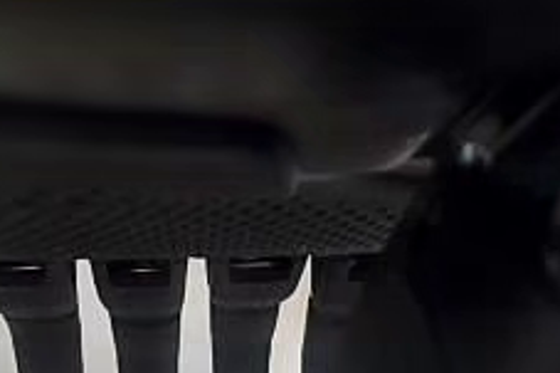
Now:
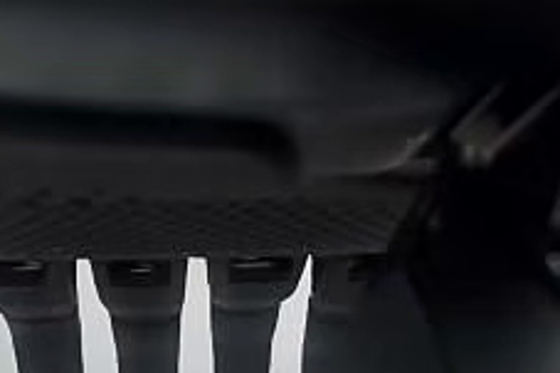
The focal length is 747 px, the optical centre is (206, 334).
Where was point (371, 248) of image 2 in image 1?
on the gripper
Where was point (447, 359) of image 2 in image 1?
on the gripper
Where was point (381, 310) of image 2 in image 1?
on the gripper
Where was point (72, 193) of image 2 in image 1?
on the gripper
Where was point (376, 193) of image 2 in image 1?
on the gripper
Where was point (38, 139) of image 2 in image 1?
on the gripper
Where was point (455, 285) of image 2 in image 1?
on the gripper
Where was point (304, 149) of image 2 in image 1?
on the gripper
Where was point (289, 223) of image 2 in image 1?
on the gripper
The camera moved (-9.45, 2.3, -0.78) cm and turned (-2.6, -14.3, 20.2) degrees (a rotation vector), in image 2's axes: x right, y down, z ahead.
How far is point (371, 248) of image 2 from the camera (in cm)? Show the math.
Same point in image 1: it moves with the camera, so can't triangulate
Estimated depth ≈ 8.4 cm
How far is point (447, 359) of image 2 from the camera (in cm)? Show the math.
Same point in image 1: it moves with the camera, so can't triangulate
Estimated depth ≈ 5.5 cm
